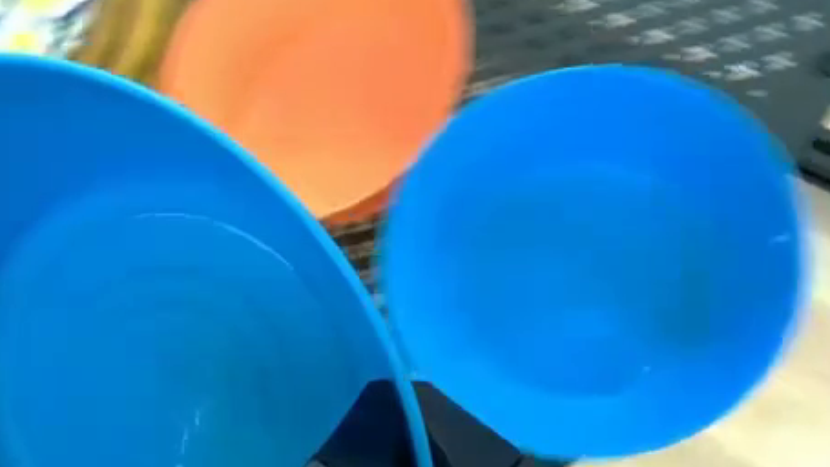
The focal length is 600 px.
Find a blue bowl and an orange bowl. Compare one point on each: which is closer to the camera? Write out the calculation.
Blue bowl: pixel (591, 263), depth ≈ 20.1 cm
Orange bowl: pixel (320, 70), depth ≈ 26.2 cm
Comparison: 20.1 < 26.2
Closer to the camera: blue bowl
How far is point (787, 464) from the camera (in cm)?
29.9
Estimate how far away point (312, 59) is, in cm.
26.3
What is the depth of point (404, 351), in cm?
18.6
